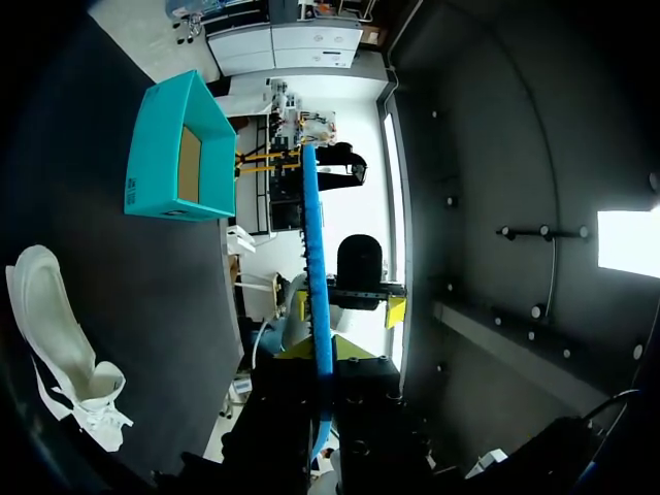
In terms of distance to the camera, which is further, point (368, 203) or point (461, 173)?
point (368, 203)

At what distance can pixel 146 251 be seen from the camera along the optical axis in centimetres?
35.6

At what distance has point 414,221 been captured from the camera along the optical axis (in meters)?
3.016

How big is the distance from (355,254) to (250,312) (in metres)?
3.189

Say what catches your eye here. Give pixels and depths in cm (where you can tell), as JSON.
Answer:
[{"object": "shoe", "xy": [56, 330]}, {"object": "insole", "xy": [315, 258], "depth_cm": 8.6}]

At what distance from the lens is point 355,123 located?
10.340 feet

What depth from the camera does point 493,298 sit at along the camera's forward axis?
2075 millimetres

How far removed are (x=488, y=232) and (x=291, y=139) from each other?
3.000 m

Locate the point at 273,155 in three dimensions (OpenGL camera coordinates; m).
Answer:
(-0.675, 1.218, -2.466)

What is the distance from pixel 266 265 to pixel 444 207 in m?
2.867

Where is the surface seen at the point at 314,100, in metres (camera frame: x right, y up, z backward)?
(-0.234, 2.543, -2.988)

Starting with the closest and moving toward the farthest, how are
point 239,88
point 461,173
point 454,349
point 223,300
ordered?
1. point 223,300
2. point 239,88
3. point 461,173
4. point 454,349

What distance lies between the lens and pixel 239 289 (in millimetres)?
3067

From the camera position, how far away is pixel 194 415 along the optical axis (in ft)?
1.280

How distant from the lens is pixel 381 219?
3307 mm

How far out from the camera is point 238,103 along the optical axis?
2.137 m

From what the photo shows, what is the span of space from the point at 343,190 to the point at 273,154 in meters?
1.196

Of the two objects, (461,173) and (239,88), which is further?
(461,173)
